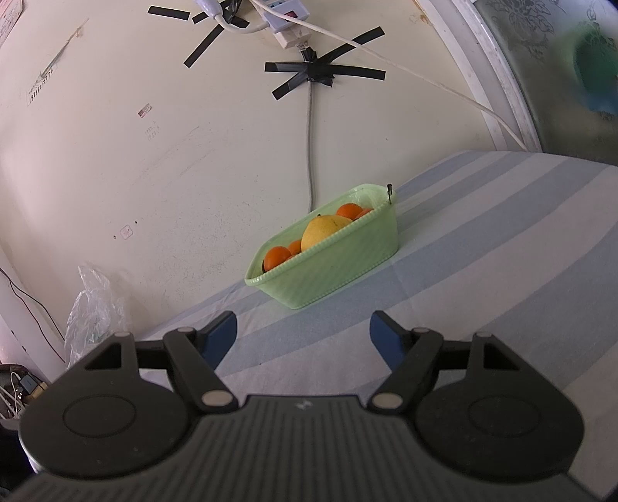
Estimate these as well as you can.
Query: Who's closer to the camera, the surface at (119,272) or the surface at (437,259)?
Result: It looks like the surface at (437,259) is nearer.
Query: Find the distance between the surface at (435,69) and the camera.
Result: I'd say 411 millimetres.
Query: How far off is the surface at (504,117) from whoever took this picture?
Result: 393 millimetres, roughly.
